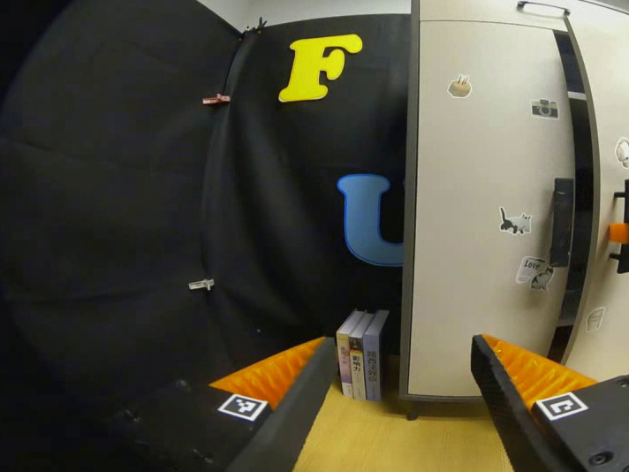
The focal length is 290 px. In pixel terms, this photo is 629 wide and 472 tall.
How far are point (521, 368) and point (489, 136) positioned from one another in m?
0.376

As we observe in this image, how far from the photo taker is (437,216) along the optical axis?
0.387m

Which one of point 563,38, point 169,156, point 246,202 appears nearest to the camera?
point 563,38

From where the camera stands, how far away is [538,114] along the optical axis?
0.949 feet

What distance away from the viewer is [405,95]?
0.747 m

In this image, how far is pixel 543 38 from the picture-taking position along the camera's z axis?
0.247 m

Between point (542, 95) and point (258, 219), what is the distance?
33.94 inches

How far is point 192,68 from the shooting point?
710mm

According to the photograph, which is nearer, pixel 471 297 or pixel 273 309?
pixel 471 297

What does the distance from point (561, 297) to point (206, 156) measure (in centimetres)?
102.4

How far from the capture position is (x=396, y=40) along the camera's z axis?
28.46 inches

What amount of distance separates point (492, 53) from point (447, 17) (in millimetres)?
121

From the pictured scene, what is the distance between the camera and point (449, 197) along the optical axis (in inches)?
14.76

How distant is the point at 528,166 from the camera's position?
31.3cm

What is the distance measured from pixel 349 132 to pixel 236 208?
46.4cm

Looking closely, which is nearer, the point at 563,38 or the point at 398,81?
the point at 563,38

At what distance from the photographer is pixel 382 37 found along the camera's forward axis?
0.735 m

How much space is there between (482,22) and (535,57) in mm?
121

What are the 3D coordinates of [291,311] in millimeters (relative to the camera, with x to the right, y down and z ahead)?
(-99, 307, 1012)

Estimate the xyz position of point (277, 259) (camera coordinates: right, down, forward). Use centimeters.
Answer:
(-12.7, 8.9, 96.6)

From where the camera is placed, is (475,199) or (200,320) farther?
(200,320)

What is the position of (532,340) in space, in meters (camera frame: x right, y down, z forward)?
(0.346, 0.222, 0.354)

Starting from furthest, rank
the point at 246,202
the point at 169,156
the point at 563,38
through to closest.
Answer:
the point at 246,202 > the point at 169,156 > the point at 563,38
